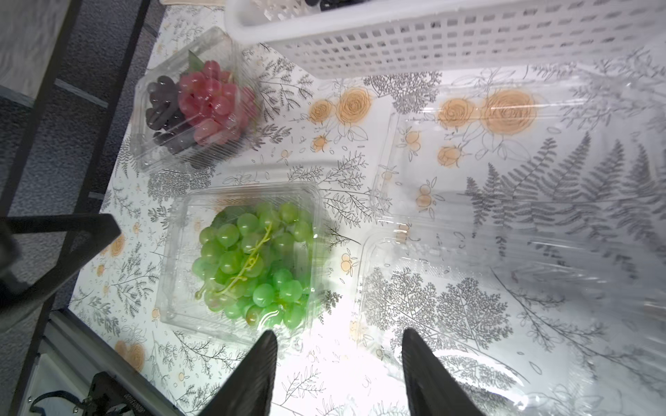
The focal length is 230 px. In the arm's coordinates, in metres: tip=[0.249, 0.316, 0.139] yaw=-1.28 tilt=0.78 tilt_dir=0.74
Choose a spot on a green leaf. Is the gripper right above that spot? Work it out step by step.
Green leaf: at (195, 67)
Where the gripper would land: (393, 301)
Gap right in the picture: about -0.212 m
Gap up in the picture: about 0.249 m
Picture right, in the arm's axes = (cos(yaw), sin(yaw)) = (cos(-1.28), sin(-1.28)) = (0.287, -0.958)
Picture up, in the arm's axes = (-sin(yaw), cos(yaw)) = (0.958, 0.287)
Move = gap right * picture right + gap up * picture up = -0.212 * (0.287, -0.958) + 0.249 * (0.958, 0.287) = (0.178, 0.275) m
Target = tip + move = (0.249, 0.316) + (0.178, 0.275) = (0.427, 0.591) m
Distance to move = sqrt(0.178^2 + 0.275^2) = 0.328 m
Lined up (within 0.02 m)? 0.328 >= 0.02, so no
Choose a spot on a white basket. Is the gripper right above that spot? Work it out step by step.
White basket: at (380, 36)
Where the gripper would land: (393, 301)
Gap right in the picture: about 0.013 m, ignoring height (the point only appears left of the landing spot because of the viewpoint)
Gap up in the picture: about 0.192 m
Picture right, in the arm's axes = (cos(yaw), sin(yaw)) = (cos(-1.28), sin(-1.28)) = (0.287, -0.958)
Picture up, in the arm's axes = (-sin(yaw), cos(yaw)) = (0.958, 0.287)
Move = gap right * picture right + gap up * picture up = 0.013 * (0.287, -0.958) + 0.192 * (0.958, 0.287) = (0.188, 0.043) m
Target = tip + move = (0.249, 0.316) + (0.188, 0.043) = (0.437, 0.359) m
Distance to move = sqrt(0.188^2 + 0.043^2) = 0.193 m
Lined up (within 0.02 m)? 0.193 >= 0.02, so no
